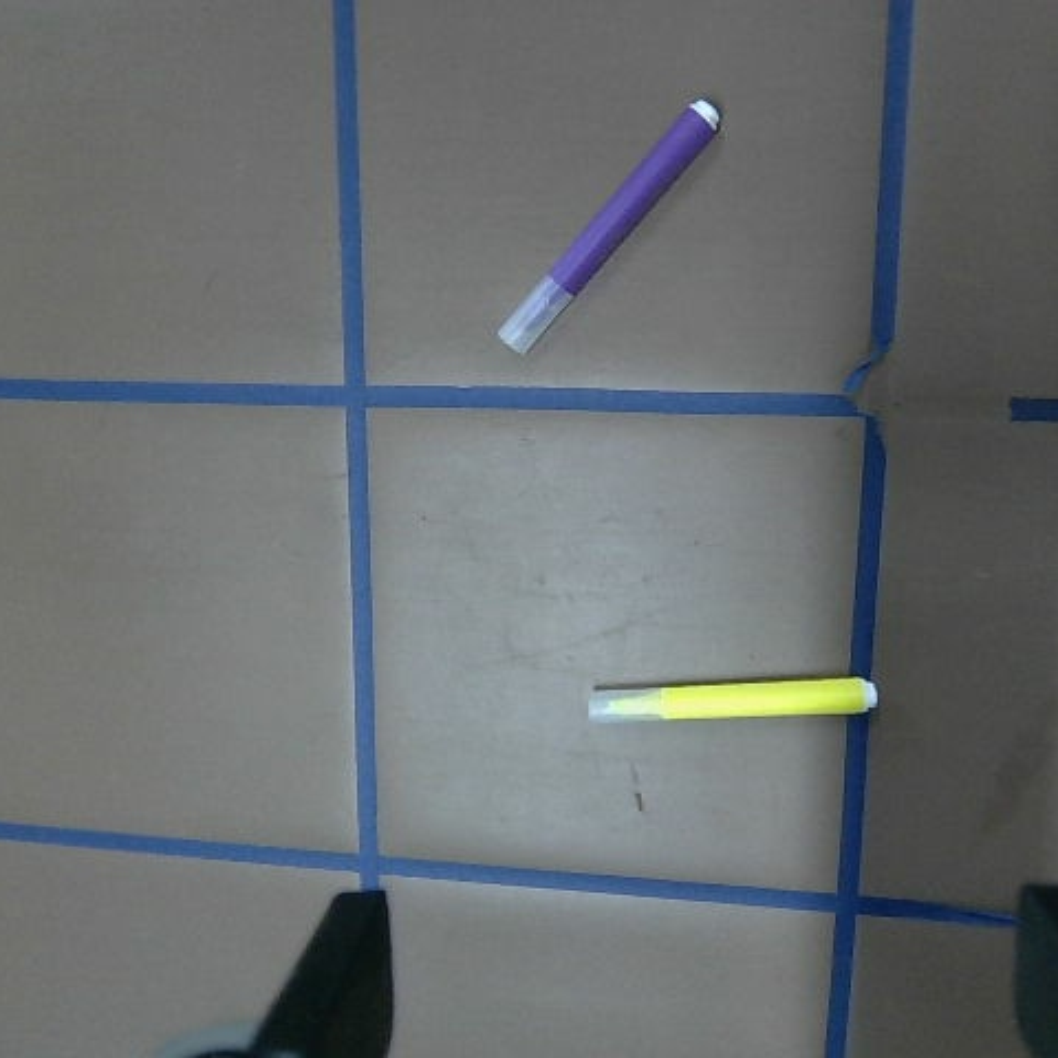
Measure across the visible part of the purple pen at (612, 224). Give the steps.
Actual size ≈ 13.4 cm
Edge pixels: (510, 344), (713, 106)
Size in pixels = sqrt((713 - 510)^2 + (344 - 106)^2) = 313 px
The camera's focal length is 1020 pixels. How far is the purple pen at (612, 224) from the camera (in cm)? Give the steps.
Distance from the camera = focal length * actual size / size in pixels = 1020 * 13.4 / 313 = 43.7 cm
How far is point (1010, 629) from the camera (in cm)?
45.7
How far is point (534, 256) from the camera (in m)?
0.454
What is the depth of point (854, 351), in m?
0.444
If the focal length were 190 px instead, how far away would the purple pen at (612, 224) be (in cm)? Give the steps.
Distance from the camera = focal length * actual size / size in pixels = 190 * 13.4 / 313 = 8.1 cm
